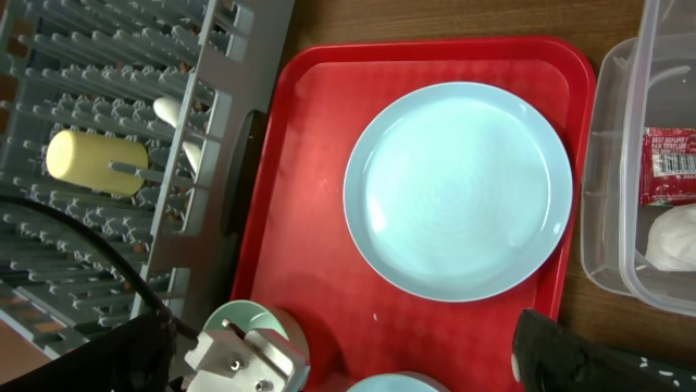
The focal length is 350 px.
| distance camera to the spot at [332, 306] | 34.4 cm |
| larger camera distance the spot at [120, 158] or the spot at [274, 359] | the spot at [120, 158] |
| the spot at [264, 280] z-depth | 38.2 cm |
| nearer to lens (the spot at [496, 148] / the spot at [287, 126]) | the spot at [496, 148] |
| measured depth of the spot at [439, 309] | 30.1 cm |
